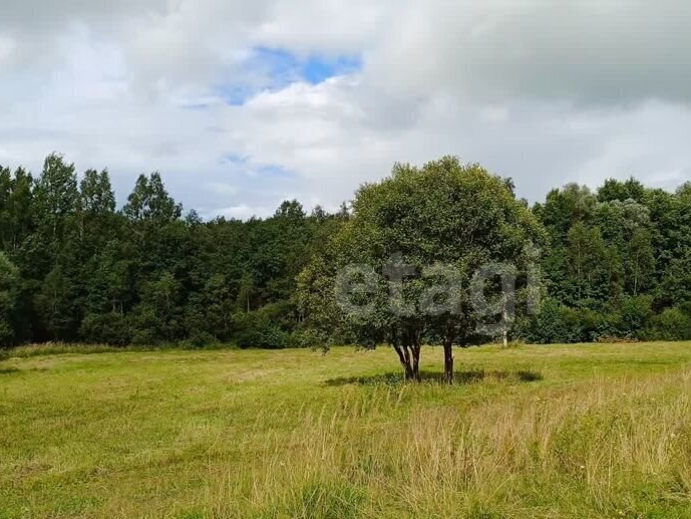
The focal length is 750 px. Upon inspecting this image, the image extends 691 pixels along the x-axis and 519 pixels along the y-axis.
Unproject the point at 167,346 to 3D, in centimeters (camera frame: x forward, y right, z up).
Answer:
(5569, -1251, -624)

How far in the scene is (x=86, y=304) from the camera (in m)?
58.4

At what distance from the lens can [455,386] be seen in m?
18.9

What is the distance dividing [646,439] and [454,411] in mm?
4208

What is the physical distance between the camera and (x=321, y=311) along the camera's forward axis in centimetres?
2050

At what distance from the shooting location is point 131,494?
8.36 m

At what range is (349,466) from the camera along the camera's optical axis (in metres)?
7.70

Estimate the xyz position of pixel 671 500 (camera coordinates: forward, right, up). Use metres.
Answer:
(5.95, 2.70, -2.00)

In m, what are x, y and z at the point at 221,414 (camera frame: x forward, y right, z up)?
(15.91, -2.52, -3.18)

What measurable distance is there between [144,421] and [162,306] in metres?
43.5

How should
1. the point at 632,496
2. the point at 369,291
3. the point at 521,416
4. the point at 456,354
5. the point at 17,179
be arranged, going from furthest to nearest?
1. the point at 17,179
2. the point at 456,354
3. the point at 369,291
4. the point at 521,416
5. the point at 632,496

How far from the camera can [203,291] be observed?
5902cm

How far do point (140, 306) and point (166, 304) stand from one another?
201 cm

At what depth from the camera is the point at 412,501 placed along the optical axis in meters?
6.25

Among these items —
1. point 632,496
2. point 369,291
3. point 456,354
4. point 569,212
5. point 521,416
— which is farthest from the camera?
point 569,212

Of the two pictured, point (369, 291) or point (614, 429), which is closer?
point (614, 429)

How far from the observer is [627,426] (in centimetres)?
778

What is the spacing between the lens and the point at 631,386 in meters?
11.4

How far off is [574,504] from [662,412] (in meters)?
2.83

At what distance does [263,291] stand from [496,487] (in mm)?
53775

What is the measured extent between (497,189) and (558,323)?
28.9 metres

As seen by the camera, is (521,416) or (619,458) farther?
(521,416)
